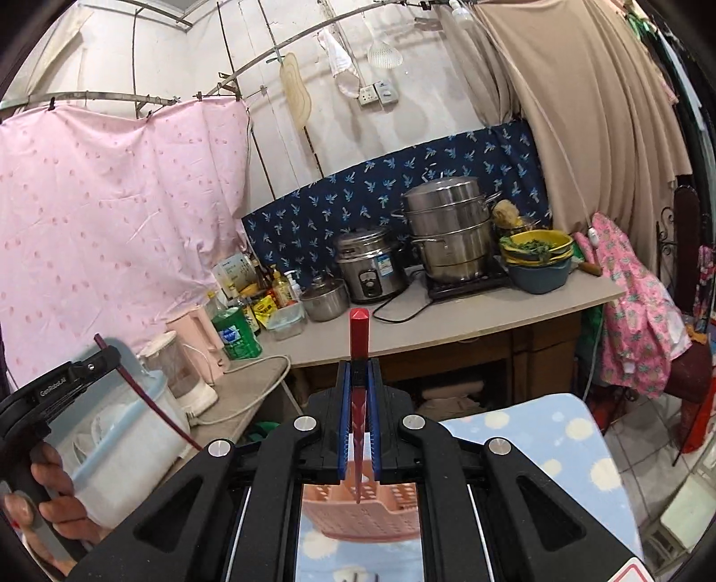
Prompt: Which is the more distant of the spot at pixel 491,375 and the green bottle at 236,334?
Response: spot at pixel 491,375

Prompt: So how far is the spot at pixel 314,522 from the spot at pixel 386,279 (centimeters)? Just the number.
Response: 82.3

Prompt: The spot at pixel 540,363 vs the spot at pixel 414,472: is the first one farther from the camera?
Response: Yes.

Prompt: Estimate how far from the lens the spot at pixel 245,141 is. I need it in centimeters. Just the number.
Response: 117.8

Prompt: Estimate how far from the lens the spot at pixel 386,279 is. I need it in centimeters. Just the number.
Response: 100.3

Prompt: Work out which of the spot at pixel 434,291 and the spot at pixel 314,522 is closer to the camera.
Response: spot at pixel 314,522

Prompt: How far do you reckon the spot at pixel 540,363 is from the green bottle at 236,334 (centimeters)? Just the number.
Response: 104.8

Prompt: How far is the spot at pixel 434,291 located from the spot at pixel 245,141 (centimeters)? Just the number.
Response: 118.9

